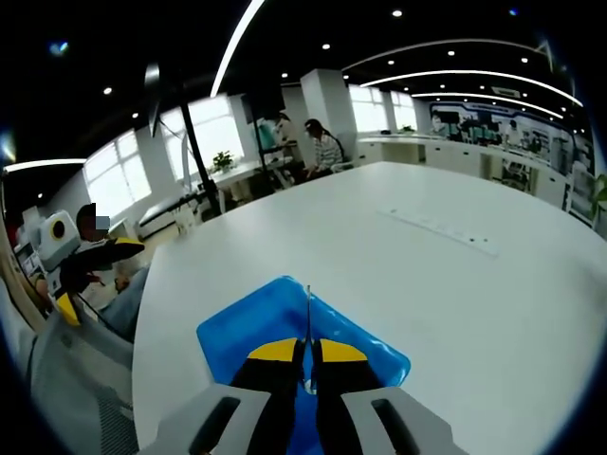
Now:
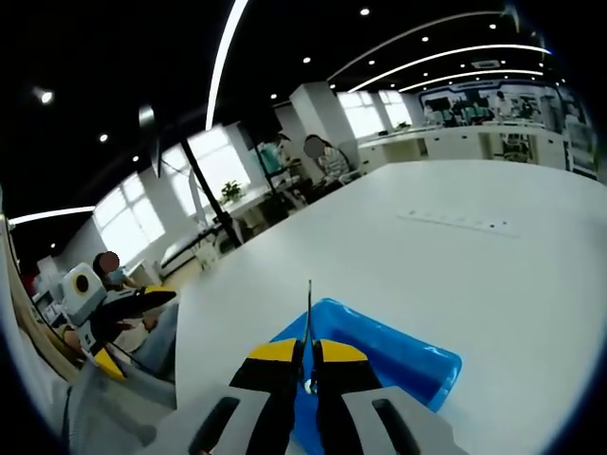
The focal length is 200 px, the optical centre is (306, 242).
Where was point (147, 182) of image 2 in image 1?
[141, 141]
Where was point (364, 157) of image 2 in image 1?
[361, 152]
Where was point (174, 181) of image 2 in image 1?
[169, 143]
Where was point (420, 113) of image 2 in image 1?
[427, 121]
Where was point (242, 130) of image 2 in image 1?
[245, 103]
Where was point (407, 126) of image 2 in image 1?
[411, 131]
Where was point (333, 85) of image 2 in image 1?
[346, 76]
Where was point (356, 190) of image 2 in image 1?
[345, 180]
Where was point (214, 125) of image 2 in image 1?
[219, 94]
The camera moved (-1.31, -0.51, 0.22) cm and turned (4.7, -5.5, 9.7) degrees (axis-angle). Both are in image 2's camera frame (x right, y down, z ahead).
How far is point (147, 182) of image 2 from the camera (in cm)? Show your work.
Same point in image 1: (141, 141)
Lens distortion: too large to triangulate
Estimated depth ≈ 304.7 cm
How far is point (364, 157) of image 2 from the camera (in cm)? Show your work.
Same point in image 1: (361, 152)
Lens distortion: too large to triangulate
Estimated depth ≈ 298.2 cm
